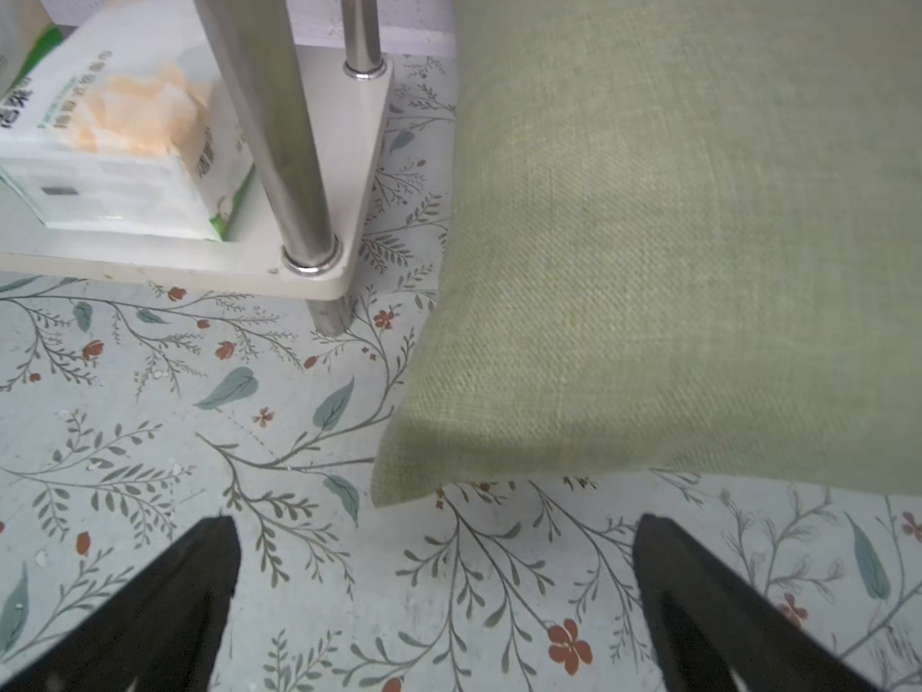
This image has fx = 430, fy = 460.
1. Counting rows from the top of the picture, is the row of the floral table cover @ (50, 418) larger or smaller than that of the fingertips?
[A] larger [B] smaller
B
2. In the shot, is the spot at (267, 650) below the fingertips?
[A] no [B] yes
B
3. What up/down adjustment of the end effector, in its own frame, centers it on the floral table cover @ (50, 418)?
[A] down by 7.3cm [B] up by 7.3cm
A
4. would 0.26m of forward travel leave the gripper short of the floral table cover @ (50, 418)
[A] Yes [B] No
B
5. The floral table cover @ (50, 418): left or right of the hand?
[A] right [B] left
B
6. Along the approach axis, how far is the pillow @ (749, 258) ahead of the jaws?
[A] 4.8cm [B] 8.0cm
B
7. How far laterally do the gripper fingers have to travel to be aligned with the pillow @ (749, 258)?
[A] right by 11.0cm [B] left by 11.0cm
A
